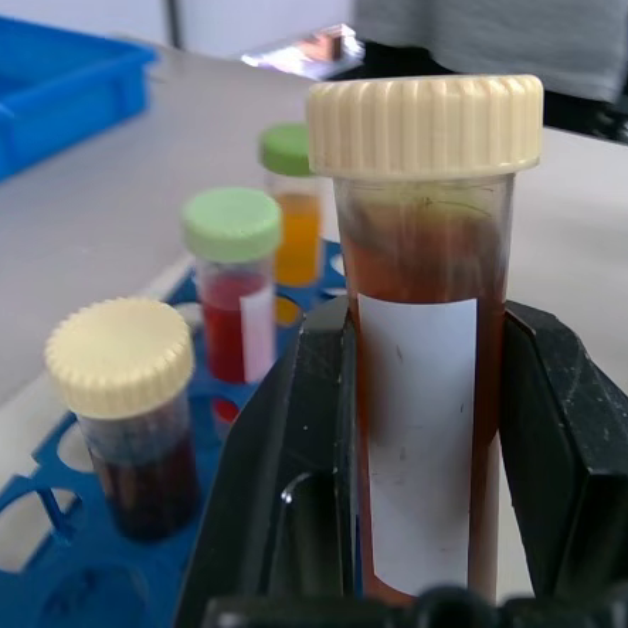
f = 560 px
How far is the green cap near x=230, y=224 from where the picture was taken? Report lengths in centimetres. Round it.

About 19 cm from the camera.

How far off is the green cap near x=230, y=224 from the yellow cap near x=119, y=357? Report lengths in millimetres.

Approximately 67 mm.

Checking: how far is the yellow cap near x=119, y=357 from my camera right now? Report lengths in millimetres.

The yellow cap near x=119, y=357 sits about 133 mm away.

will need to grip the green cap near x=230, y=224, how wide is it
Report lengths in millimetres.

It's about 33 mm across.

